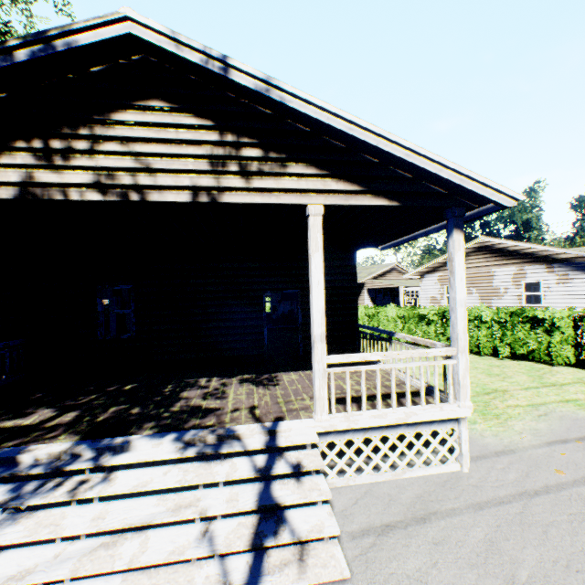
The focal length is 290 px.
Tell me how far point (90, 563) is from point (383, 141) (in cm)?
618

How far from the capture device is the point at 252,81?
4.00 meters

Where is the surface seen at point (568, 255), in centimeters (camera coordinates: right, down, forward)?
(1583, -213, 1680)

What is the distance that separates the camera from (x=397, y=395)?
5.90 m

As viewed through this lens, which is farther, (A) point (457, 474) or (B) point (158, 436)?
(A) point (457, 474)

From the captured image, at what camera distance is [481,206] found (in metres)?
5.03

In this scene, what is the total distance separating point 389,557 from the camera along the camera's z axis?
340 cm

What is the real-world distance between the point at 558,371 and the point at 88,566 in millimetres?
14119

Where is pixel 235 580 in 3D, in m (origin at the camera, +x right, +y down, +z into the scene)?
(-0.58, 2.93, 2.98)

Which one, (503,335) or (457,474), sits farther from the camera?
(503,335)

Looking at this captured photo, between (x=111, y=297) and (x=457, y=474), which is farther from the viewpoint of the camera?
(x=111, y=297)

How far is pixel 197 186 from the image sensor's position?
4.37 meters

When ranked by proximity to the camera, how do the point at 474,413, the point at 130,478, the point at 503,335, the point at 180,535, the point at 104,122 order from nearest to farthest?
the point at 180,535 < the point at 130,478 < the point at 104,122 < the point at 474,413 < the point at 503,335

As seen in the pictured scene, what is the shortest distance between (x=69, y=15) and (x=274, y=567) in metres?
26.3

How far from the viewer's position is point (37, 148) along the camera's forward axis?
4051mm

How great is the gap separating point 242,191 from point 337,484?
4.86m

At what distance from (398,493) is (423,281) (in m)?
22.2

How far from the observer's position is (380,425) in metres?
4.81

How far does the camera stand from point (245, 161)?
4.48 m

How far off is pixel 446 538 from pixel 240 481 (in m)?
2.83

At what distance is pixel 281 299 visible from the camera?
19.6m

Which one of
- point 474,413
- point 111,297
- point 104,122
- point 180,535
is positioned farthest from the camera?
point 111,297

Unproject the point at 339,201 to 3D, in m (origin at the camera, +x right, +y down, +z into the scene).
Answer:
(0.76, -1.46, 4.70)
